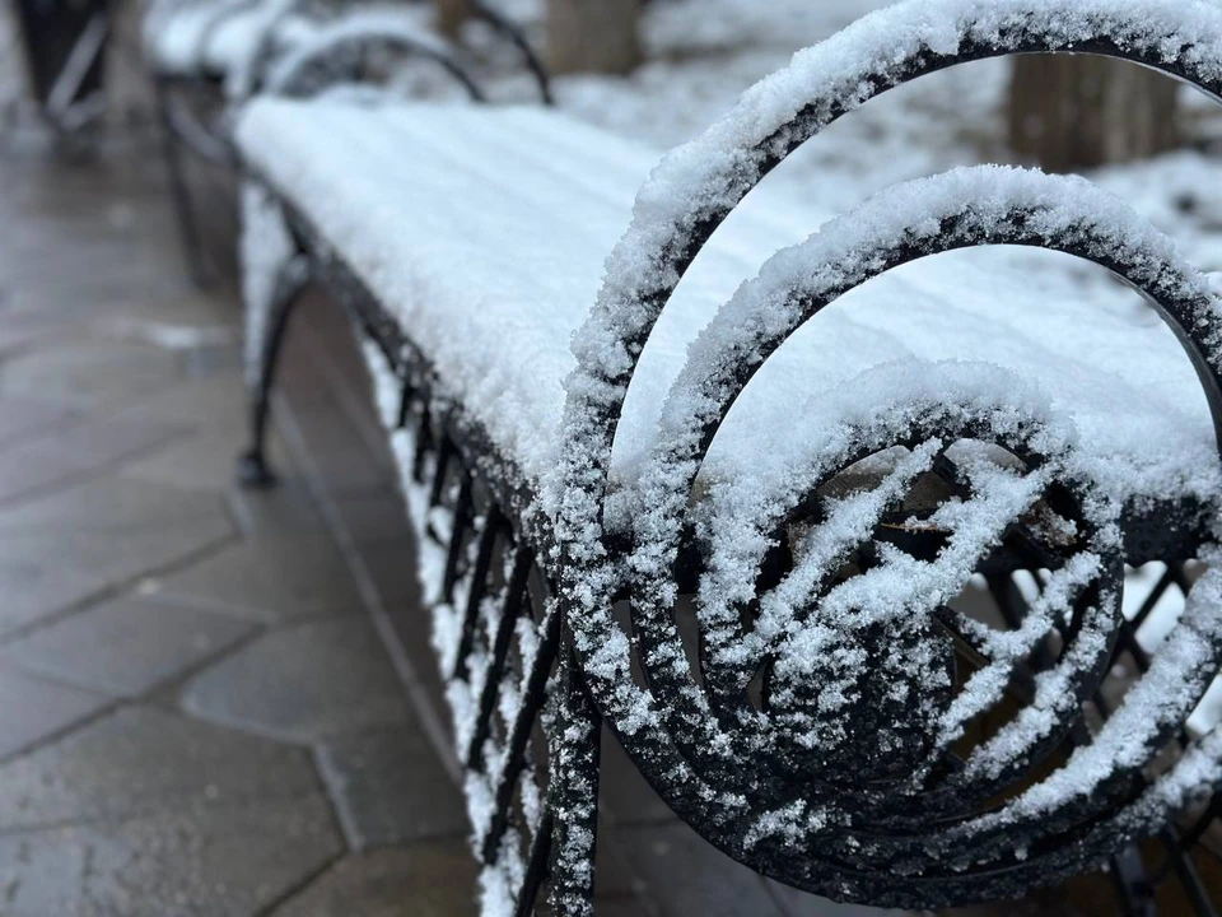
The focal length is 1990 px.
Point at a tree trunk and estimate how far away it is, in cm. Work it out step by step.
Pixel: (1088, 111)
Edges: (1010, 107), (1175, 116)
Span in the image = √((1175 − 1010)² + (116 − 107)²) = 165 px
Physical span ≈ 33.0 cm
Depth = focal length × physical span / span in the image = 1990 × 33.0 / 165 = 398.0 cm
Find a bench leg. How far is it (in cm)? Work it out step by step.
Pixel: (267, 372)
Edges: (247, 487), (293, 257)
Span in the image = √((293 − 247)² + (487 − 257)²) = 235 px
Physical span ≈ 32.2 cm
Depth = focal length × physical span / span in the image = 1990 × 32.2 / 235 = 272.7 cm
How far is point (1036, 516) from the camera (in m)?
1.634
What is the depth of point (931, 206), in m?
1.547
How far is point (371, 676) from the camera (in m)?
2.416
